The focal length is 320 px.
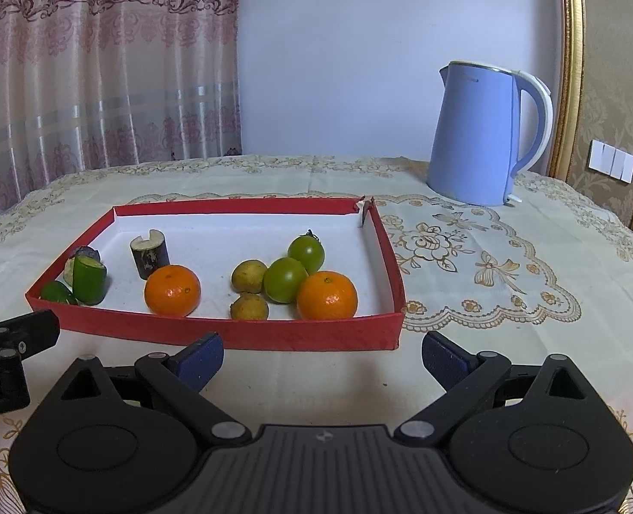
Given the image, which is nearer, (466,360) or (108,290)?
(466,360)

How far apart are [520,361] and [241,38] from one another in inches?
55.73

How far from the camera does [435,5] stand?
0.753 meters

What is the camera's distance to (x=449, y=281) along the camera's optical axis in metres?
0.283

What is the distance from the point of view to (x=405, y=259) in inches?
12.52

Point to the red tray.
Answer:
(226, 334)

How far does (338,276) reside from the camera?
0.225 meters

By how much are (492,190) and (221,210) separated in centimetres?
40.2

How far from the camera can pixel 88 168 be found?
0.772 metres

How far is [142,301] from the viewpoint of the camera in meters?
0.246

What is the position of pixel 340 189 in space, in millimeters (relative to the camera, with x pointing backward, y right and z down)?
(-483, 36, -102)

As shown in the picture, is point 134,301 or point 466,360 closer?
point 466,360

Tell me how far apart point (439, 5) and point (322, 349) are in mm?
1101

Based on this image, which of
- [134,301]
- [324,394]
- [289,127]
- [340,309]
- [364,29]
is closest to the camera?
[324,394]

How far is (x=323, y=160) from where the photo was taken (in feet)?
2.089

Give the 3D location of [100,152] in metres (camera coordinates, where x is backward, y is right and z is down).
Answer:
(-0.840, -0.707, -0.339)

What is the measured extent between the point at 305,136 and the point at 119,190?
0.847 m

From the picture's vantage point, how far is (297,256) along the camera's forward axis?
271mm
